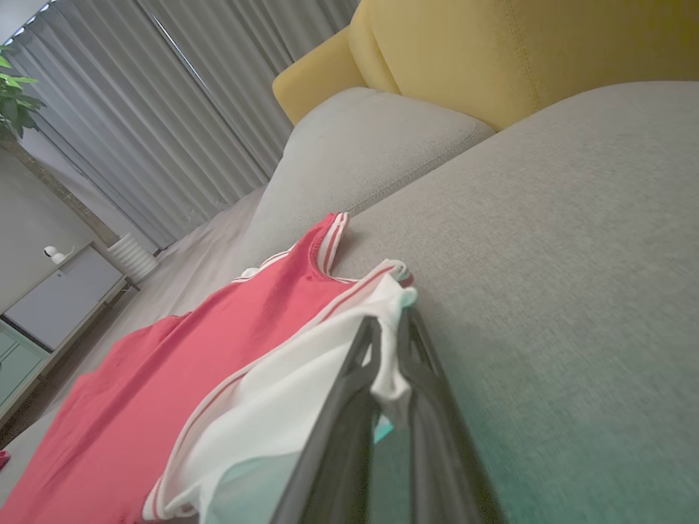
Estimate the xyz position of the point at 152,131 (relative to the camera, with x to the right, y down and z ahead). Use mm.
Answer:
(-1768, -1173, 3509)

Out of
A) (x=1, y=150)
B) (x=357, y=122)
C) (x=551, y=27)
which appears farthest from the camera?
(x=1, y=150)

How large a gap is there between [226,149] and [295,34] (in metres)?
1.187

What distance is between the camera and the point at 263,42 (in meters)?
3.273

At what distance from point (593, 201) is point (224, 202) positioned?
3910 mm

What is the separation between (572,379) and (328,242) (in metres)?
0.230

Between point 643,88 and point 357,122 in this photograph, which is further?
point 357,122

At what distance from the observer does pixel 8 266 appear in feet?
8.208

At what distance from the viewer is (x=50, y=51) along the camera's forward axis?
3180 mm

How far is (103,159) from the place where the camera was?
11.732ft

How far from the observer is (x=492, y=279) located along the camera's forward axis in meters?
0.206

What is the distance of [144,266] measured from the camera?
324.3 cm

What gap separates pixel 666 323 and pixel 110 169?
14.091 feet

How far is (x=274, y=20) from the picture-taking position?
3.205 metres

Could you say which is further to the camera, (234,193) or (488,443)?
(234,193)

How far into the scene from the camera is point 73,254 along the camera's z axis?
8.480ft

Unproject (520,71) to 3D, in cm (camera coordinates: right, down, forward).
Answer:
(24.0, -26.9, 50.1)

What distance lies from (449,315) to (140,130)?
3.999 m

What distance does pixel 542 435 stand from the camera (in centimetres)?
13.0

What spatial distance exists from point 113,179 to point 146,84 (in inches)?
37.36

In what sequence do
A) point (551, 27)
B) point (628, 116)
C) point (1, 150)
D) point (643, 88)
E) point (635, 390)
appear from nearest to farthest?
point (635, 390) < point (628, 116) < point (643, 88) < point (551, 27) < point (1, 150)

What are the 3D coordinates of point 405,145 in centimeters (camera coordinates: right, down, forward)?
(9.9, -20.1, 63.5)

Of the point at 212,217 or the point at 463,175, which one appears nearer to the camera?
the point at 463,175
